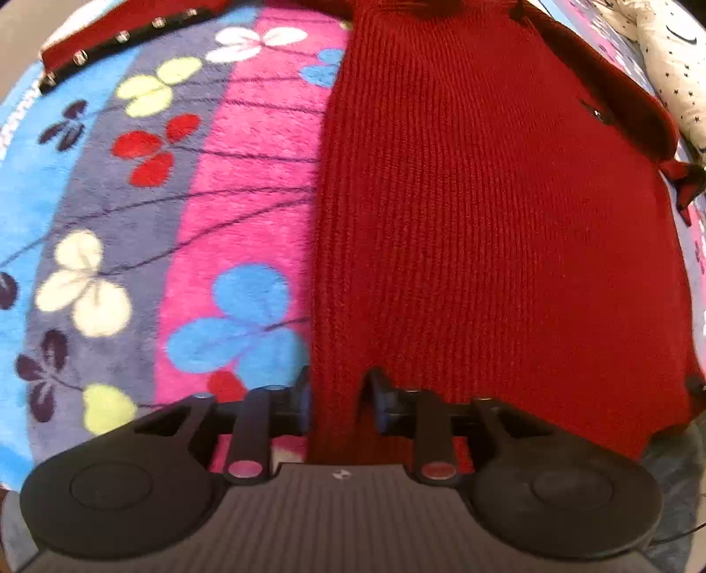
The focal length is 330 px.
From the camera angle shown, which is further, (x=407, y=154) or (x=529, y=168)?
(x=529, y=168)

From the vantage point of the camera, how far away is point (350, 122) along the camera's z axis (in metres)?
0.18

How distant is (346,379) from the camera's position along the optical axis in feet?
0.47

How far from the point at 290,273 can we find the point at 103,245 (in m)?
0.11

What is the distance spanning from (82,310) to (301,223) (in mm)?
138

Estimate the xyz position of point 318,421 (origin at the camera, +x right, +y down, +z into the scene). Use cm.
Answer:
(-1.1, 5.5, 13.6)

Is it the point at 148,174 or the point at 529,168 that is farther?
the point at 529,168

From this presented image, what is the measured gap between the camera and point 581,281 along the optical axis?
8.26 inches

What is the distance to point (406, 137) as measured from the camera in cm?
19.4

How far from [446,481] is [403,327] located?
0.11m

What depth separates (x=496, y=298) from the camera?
18.8cm

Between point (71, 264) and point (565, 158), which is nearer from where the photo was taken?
point (71, 264)

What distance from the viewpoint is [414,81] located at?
0.21 metres

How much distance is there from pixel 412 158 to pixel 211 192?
0.408 feet

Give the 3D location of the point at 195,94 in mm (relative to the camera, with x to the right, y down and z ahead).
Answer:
(-104, -141, 182)

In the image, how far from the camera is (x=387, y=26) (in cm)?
21.7

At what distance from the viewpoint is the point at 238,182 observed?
0.18 meters

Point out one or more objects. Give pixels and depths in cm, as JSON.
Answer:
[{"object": "dark red ribbed knit sweater", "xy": [493, 221], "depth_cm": 19.7}]
